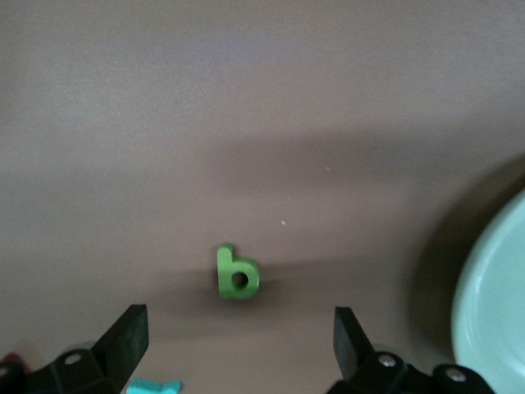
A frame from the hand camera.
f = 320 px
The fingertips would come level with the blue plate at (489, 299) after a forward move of 21 millimetres.
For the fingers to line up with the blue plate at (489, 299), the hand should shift 144 millimetres to the right.
